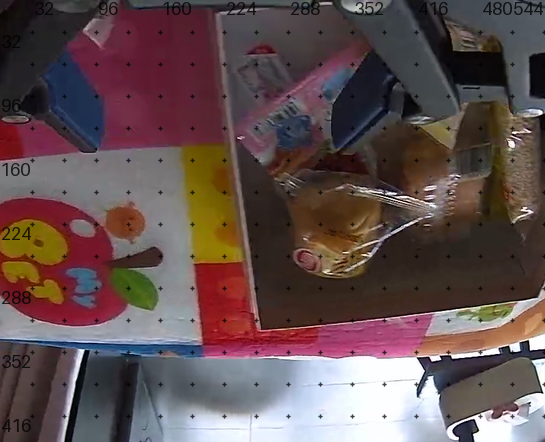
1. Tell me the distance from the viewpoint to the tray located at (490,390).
97.0 cm.
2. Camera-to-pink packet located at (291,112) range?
24.4 cm.
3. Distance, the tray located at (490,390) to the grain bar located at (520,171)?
88.3 cm.
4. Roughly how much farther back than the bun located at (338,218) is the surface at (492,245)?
5.7 cm.
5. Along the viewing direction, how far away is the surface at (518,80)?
7.7 cm.
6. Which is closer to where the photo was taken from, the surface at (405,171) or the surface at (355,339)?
The surface at (405,171).
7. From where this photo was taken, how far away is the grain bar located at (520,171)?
25.6 cm.
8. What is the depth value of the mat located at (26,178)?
29.3 cm.
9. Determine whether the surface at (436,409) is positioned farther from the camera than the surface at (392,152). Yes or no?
Yes.
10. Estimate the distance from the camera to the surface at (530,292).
30.3 cm.
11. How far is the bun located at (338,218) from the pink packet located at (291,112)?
6.1 cm.
